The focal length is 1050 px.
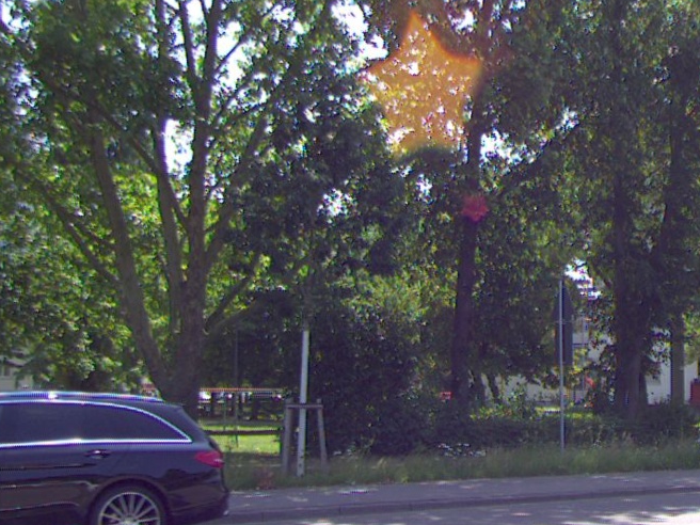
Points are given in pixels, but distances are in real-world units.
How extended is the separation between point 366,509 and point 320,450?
2193 millimetres

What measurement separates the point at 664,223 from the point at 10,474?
1922 centimetres

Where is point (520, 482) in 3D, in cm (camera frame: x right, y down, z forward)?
(240, 298, 1448)

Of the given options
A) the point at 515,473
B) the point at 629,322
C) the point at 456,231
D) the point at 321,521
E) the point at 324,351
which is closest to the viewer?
the point at 321,521

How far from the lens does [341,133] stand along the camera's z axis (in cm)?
1590

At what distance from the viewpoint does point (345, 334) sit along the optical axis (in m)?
20.7

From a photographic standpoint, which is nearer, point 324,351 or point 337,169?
point 337,169

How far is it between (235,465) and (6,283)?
28.2 m

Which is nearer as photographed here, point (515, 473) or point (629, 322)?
point (515, 473)

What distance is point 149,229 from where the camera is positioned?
25.0m

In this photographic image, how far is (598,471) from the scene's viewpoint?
1620cm

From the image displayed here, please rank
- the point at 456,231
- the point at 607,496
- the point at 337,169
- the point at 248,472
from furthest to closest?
1. the point at 456,231
2. the point at 337,169
3. the point at 607,496
4. the point at 248,472

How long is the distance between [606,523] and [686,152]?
53.7ft

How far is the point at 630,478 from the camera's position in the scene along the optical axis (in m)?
15.2

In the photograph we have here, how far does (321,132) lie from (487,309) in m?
8.87

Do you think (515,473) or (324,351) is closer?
(515,473)

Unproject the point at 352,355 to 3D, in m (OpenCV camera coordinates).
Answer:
(0.07, 1.81, 21.18)

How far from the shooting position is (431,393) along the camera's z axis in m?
22.3

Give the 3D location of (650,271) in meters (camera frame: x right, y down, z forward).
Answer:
(7.29, 0.18, 24.91)

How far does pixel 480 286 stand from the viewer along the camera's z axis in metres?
22.7

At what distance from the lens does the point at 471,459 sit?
17142 millimetres

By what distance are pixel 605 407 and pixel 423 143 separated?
8.17 metres

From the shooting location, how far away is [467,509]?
12.1 meters
